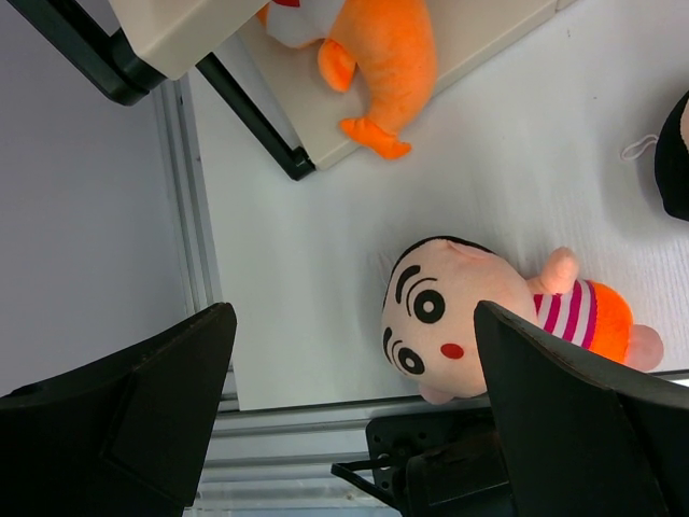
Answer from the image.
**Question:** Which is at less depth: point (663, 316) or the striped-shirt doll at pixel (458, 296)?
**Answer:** The striped-shirt doll at pixel (458, 296).

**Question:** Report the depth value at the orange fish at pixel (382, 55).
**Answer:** 299 mm.

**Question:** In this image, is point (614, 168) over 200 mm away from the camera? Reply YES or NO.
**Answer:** YES.

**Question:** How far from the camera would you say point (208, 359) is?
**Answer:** 125 mm.

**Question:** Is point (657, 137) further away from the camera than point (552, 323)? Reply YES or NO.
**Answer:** YES.

